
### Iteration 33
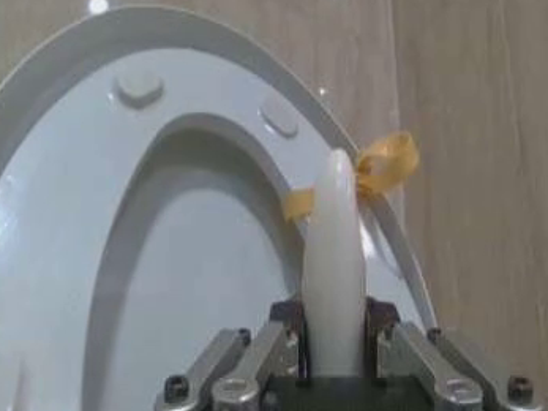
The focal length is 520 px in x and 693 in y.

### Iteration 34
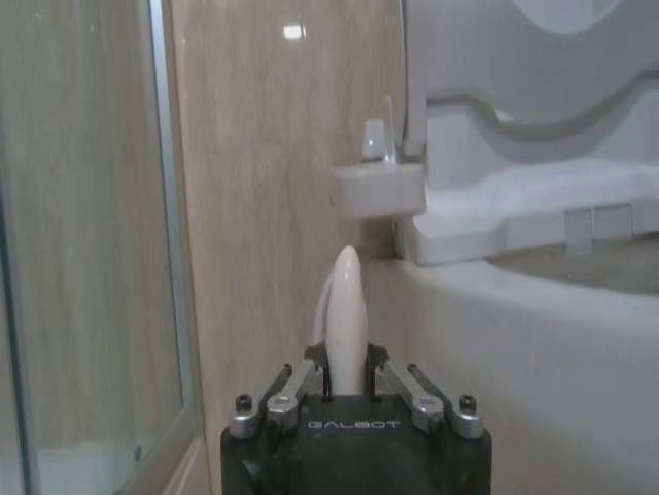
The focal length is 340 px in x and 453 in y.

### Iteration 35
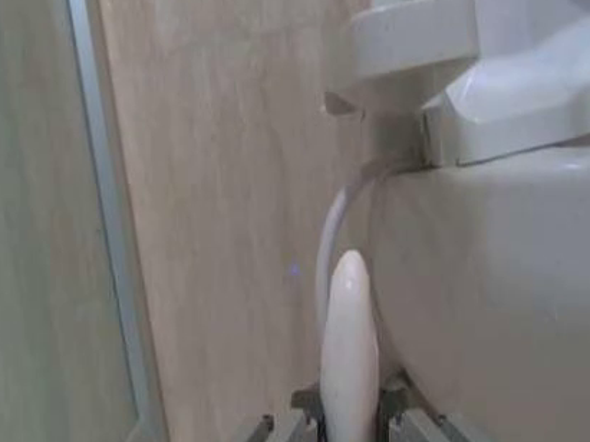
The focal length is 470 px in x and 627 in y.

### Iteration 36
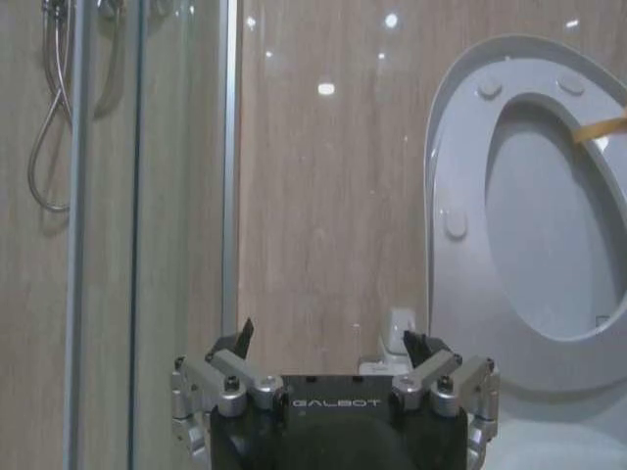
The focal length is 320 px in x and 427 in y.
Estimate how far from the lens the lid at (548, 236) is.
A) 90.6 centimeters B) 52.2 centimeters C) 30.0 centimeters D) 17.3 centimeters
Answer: B
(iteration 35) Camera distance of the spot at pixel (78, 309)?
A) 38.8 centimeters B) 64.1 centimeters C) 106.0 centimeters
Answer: B
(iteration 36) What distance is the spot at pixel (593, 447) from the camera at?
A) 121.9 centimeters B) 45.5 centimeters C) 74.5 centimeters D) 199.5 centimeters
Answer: B
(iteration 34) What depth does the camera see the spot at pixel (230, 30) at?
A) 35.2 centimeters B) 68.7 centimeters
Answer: B
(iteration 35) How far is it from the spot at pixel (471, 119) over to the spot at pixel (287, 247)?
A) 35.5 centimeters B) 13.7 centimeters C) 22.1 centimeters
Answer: A
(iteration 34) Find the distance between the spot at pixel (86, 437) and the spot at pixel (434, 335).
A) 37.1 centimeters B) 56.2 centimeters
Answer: B
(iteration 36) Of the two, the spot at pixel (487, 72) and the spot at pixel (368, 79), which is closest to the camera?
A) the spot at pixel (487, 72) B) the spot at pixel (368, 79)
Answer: A
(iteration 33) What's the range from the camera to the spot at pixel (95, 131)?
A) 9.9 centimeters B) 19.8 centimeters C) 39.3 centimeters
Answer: C
